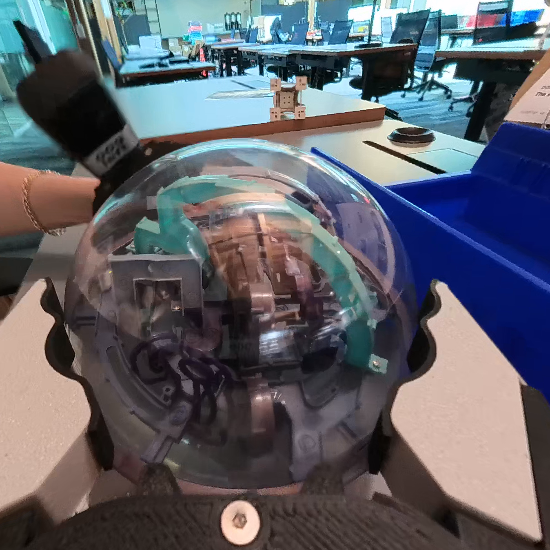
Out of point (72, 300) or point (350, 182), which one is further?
point (350, 182)

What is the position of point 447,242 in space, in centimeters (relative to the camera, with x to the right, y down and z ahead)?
(9.0, -1.6, 18.7)

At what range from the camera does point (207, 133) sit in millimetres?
763

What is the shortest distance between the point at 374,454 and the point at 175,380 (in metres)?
0.064

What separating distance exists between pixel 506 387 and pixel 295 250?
71 mm

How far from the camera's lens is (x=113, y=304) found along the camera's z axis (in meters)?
0.111

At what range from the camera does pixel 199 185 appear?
0.131m

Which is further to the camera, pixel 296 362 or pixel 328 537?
pixel 296 362

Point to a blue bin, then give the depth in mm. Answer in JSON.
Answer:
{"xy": [526, 241], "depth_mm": 361}

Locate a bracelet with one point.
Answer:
(26,199)

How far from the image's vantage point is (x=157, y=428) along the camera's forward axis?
0.106 metres

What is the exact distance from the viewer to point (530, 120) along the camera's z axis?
0.362m

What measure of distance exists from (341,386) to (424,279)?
0.127 metres

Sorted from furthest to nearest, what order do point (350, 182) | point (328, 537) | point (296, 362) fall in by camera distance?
point (350, 182), point (296, 362), point (328, 537)

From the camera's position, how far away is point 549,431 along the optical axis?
0.237 ft

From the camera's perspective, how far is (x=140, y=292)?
0.366 feet

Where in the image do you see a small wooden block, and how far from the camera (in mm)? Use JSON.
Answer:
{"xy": [287, 99], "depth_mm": 820}

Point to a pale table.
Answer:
(187, 109)

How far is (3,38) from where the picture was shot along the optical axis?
14.620 feet

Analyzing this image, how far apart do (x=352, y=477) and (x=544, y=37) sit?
7.181 feet

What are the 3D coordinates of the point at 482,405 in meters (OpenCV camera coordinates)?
(0.045, 0.029, 0.076)
